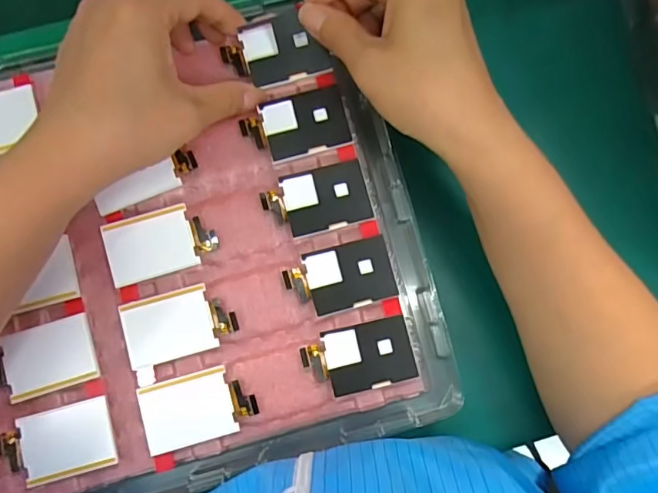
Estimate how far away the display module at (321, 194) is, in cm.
27.9
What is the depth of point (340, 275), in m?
0.27
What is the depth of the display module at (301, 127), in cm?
28.2
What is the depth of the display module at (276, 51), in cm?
28.3
